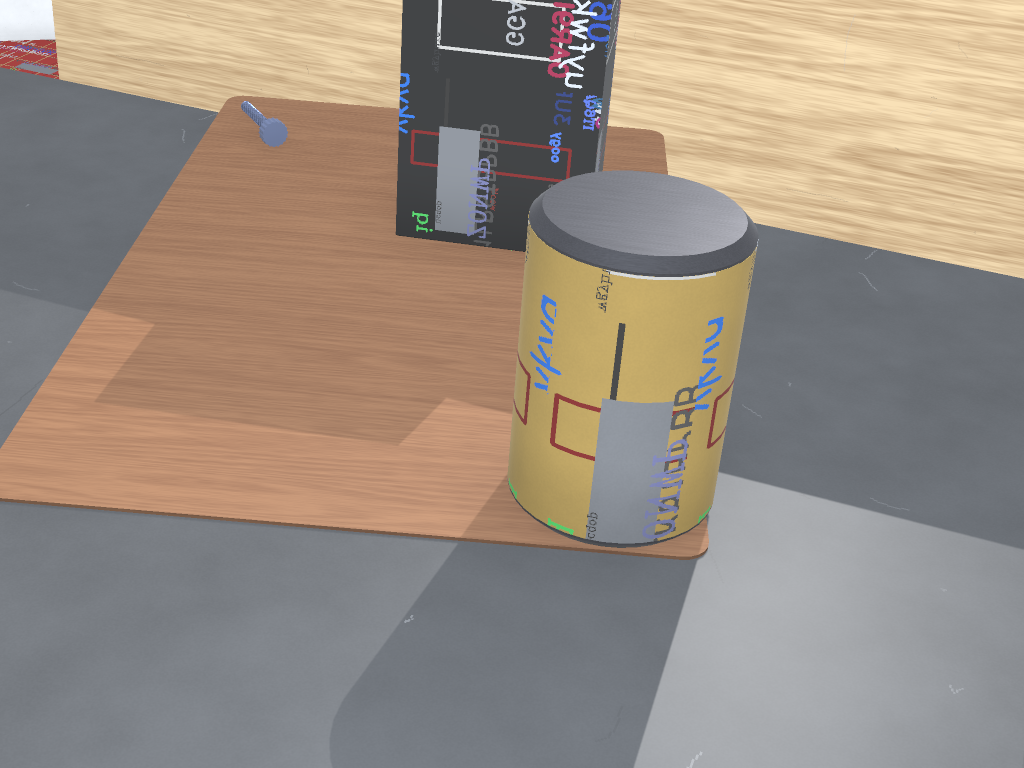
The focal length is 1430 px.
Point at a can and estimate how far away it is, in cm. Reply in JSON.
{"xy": [627, 354], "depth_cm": 44.4}
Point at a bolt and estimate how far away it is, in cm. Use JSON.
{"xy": [267, 128], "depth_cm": 76.3}
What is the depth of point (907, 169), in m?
1.017
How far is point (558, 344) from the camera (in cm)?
45.4
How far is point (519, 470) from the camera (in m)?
0.492
